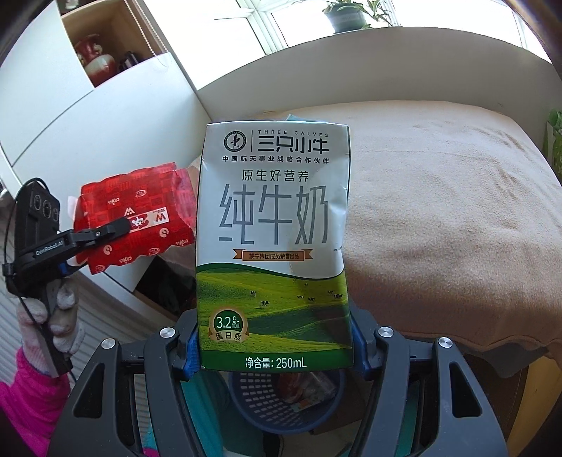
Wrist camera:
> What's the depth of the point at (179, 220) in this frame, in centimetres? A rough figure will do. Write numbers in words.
twenty-two centimetres
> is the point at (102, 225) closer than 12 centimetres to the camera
no
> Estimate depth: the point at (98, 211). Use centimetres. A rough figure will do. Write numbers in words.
eighteen centimetres
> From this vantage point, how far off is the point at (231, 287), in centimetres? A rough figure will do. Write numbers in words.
eight centimetres
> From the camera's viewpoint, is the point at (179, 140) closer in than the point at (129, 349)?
no
